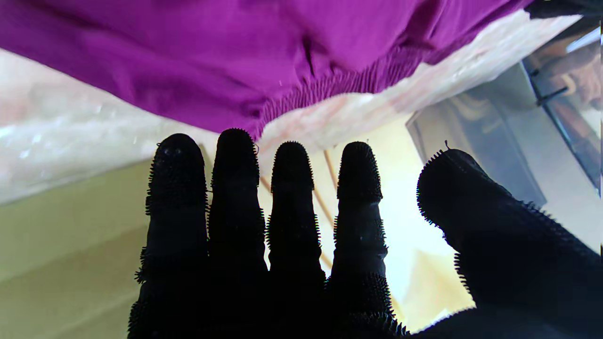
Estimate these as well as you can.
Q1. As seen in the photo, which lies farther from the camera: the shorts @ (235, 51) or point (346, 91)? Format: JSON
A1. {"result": "point (346, 91)"}

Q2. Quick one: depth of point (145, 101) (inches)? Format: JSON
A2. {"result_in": 6.3}

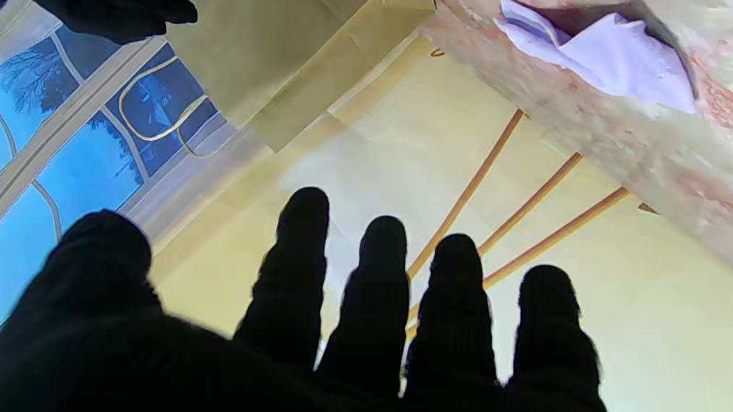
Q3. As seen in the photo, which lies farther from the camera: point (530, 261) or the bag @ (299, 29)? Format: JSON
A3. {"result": "point (530, 261)"}

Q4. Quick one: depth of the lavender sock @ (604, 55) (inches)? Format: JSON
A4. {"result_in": 10.6}

